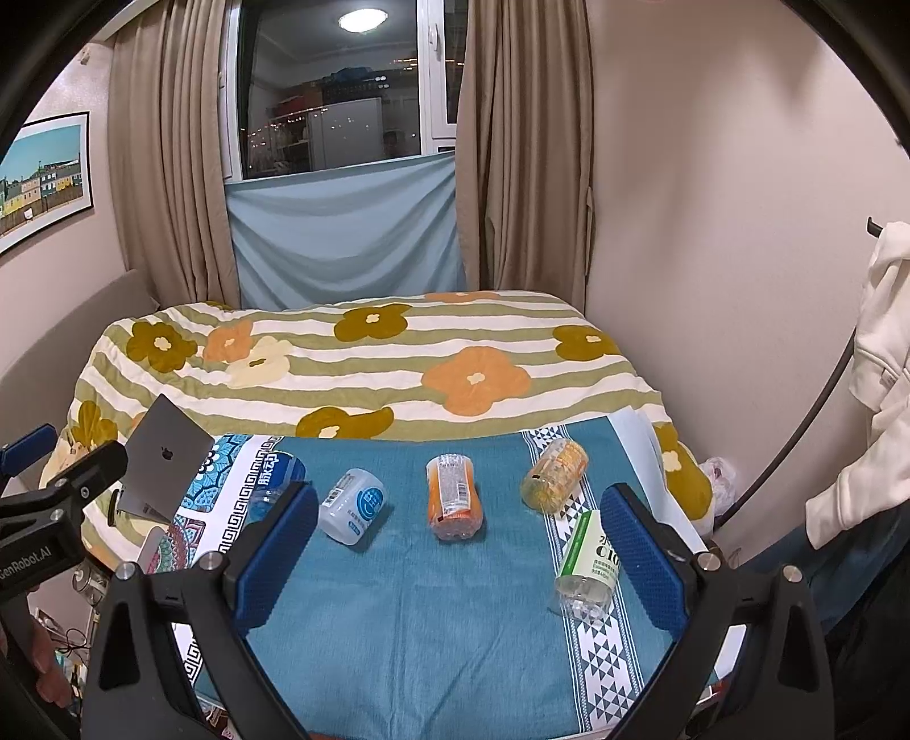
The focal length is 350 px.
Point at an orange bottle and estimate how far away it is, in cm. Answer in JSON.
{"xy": [453, 510], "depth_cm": 34.3}
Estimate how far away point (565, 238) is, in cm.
137.6
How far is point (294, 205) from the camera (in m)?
1.279
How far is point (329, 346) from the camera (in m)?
1.050
